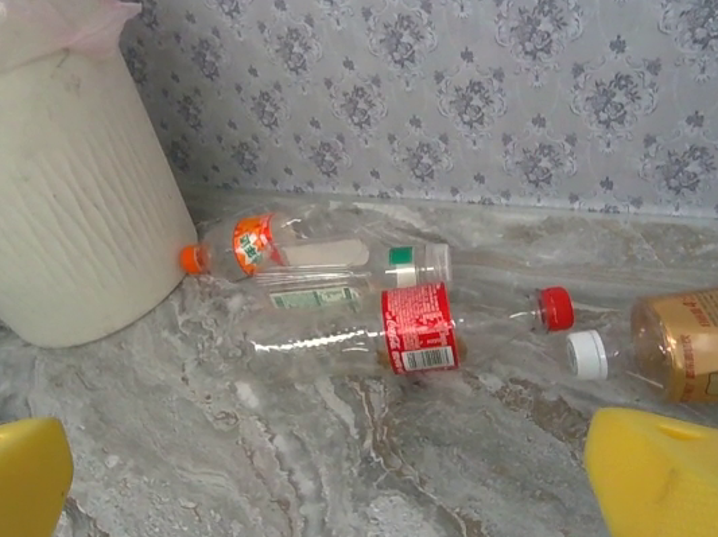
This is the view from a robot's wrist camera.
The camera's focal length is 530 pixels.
Q1. If the bin @ (34, 186) gets towed away from the middle of the image, which side goes last, right or left?
A1. right

Q2. Is the statement 'the red cap @ (555, 299) is to the left of the gripper, as the camera sees it' false or true?
A2. false

